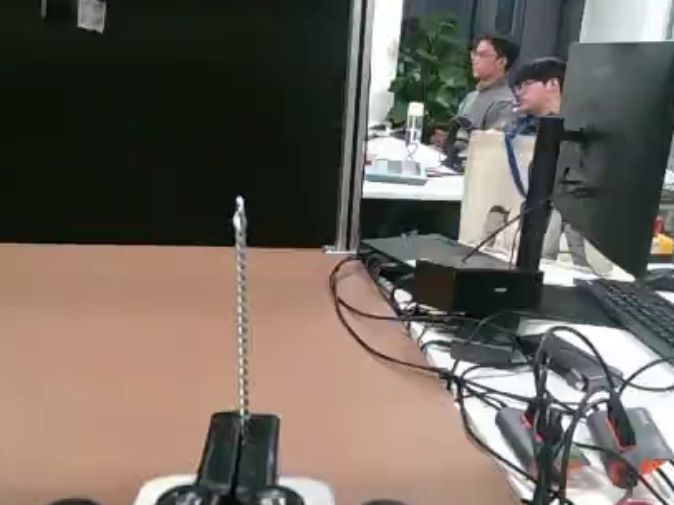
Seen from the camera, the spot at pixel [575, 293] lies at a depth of 121cm.
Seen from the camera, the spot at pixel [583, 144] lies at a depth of 111cm.
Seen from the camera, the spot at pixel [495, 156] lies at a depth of 148cm.
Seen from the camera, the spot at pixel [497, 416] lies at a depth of 76cm.
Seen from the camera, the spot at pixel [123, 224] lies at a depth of 128cm.
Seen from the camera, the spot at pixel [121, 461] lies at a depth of 63cm.
